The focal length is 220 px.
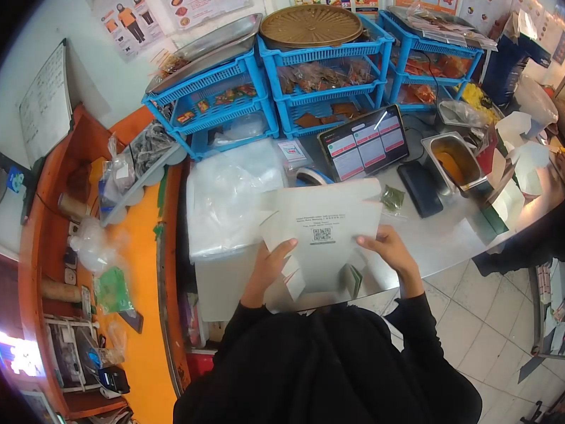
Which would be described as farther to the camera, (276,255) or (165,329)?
(165,329)

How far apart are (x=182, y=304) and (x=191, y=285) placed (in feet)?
0.36

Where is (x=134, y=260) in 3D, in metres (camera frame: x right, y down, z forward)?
(-0.518, 0.165, 0.615)

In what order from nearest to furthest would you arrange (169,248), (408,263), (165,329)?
(408,263), (165,329), (169,248)

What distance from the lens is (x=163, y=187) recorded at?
2.309ft

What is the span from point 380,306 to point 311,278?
96.2 cm

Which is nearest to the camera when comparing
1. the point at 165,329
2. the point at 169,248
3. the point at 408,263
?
the point at 408,263

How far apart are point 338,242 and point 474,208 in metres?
0.48

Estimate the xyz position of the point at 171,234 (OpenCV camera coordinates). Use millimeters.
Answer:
(-392, 78, 688)

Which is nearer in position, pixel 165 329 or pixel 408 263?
pixel 408 263

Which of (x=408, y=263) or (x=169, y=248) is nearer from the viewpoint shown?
(x=408, y=263)

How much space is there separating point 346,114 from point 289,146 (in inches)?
8.85

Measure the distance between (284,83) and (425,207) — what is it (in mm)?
504

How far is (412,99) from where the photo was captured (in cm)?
58.7

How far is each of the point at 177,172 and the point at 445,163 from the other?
0.94 m

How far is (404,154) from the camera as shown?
21.32 inches

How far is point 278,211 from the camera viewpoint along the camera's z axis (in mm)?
294

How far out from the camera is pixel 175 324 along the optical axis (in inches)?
23.13

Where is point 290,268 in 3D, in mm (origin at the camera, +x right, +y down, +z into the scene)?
(13, 101, 382)

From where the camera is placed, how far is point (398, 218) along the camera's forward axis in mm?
513

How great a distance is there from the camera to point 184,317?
3.008ft

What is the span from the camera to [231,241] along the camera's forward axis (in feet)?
1.81

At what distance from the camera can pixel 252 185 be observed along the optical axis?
0.55 metres
